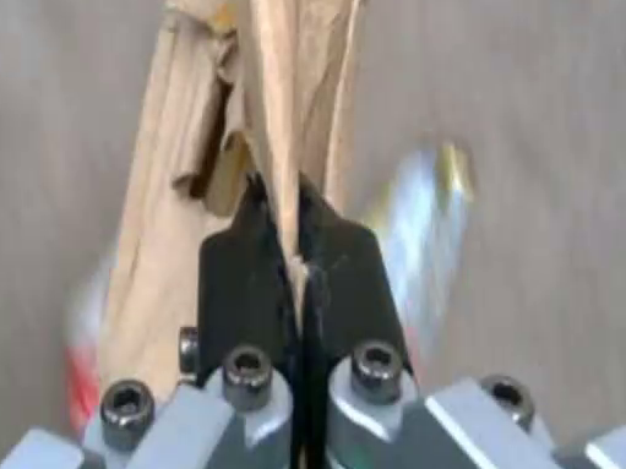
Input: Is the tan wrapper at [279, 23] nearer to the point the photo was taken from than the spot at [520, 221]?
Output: Yes
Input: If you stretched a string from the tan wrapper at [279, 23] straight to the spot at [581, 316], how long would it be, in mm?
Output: About 461 mm
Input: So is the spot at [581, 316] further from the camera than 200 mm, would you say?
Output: Yes
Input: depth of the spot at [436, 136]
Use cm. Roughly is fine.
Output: About 59 cm
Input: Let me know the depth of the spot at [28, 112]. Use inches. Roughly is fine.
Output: About 20 in
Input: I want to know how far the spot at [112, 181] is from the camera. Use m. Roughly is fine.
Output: About 0.48 m
